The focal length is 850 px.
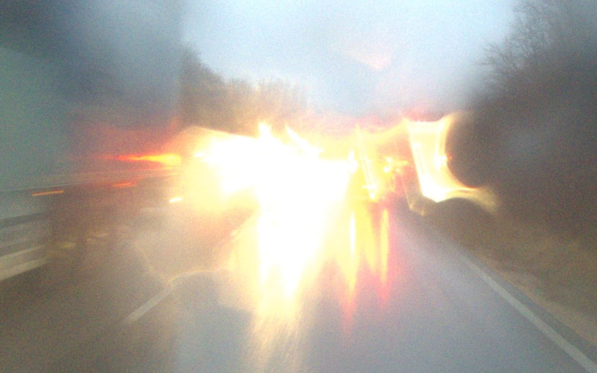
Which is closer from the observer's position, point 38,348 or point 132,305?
point 38,348

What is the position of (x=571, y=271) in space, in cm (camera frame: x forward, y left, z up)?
(1096, -357, -107)

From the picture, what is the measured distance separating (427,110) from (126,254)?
63.1 meters

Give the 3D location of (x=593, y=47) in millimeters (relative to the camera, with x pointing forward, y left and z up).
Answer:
(30458, -10824, 4848)

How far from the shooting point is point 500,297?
9595 millimetres

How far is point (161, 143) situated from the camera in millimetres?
13183

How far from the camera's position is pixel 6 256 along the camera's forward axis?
7429 millimetres

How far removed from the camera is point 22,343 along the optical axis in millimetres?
6515

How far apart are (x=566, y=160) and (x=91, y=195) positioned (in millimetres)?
22554

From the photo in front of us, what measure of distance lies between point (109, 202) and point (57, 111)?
2.65 meters

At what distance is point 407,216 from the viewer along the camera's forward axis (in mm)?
73047

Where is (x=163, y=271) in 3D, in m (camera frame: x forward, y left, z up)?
(11.13, 1.72, -1.04)

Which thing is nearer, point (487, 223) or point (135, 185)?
point (135, 185)

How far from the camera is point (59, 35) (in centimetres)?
851

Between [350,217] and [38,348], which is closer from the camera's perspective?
[38,348]

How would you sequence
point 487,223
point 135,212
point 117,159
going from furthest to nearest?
point 487,223, point 135,212, point 117,159

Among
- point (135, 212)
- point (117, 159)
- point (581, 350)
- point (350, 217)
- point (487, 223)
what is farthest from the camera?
point (350, 217)

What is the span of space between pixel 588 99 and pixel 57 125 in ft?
91.9

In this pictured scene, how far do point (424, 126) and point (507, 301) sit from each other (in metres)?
63.9

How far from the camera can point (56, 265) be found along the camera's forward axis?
28.7 feet

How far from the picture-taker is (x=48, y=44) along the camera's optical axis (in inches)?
322

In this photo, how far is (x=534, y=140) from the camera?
3079cm

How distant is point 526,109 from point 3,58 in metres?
31.7
